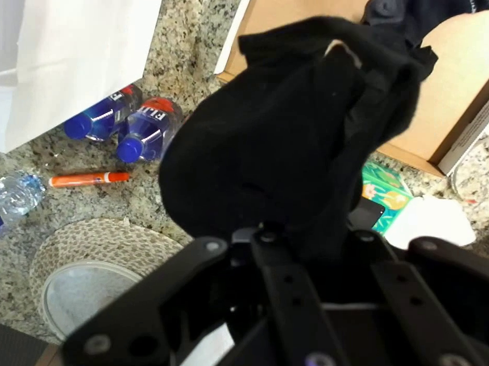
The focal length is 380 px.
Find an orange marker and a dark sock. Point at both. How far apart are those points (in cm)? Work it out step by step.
Orange marker: pixel (100, 178), depth ≈ 58.4 cm
Dark sock: pixel (411, 17), depth ≈ 53.5 cm
Gap across the image ≈ 50.7 cm
Depth gap = 58.4 - 53.5 = 4.9 cm
Straight-line distance = √(gap across the image² + depth gap²) = √(50.7² + 4.9²) = 50.9 cm
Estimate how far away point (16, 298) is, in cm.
74.5
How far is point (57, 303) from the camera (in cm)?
70.8
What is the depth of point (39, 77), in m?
0.343
